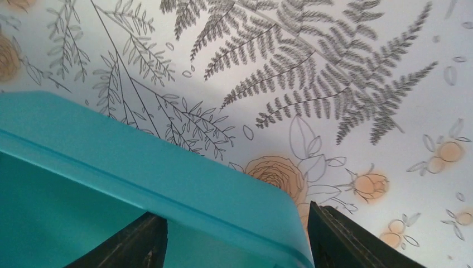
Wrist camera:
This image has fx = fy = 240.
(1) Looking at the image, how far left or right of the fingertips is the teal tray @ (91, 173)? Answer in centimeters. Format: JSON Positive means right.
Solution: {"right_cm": -5.5}
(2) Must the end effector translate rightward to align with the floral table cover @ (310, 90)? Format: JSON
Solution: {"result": true}
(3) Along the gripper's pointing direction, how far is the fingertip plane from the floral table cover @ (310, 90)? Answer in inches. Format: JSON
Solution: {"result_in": 2.1}
